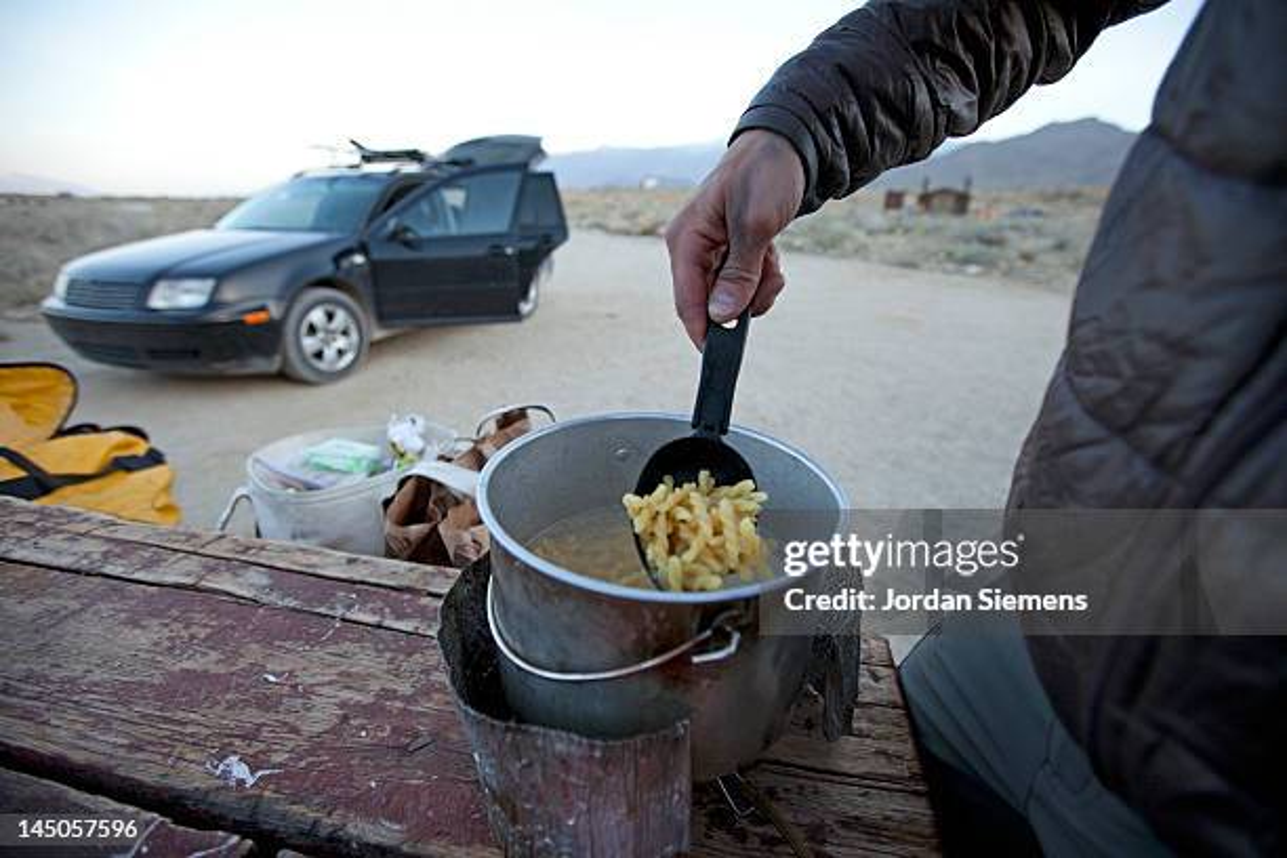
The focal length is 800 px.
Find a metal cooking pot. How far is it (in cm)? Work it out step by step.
Location: (621, 625)
Endpoints: (516, 440), (756, 756)
Span in the image = √((756 - 516)² + (756 - 440)²) = 397 px
Actual span ≈ 19.8 cm
Depth = focal length · actual span / span in the image = 800 · 19.8 / 397 = 39.9 cm
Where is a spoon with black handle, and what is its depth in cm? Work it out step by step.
Location: (703, 425)
Endpoints: (648, 577), (747, 310)
Span in the image = √((747 - 648)² + (577 - 310)²) = 285 px
Actual span ≈ 18.8 cm
Depth = focal length · actual span / span in the image = 800 · 18.8 / 285 = 52.8 cm
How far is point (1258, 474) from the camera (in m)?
0.347
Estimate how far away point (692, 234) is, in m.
0.543
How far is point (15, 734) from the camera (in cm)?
47.8
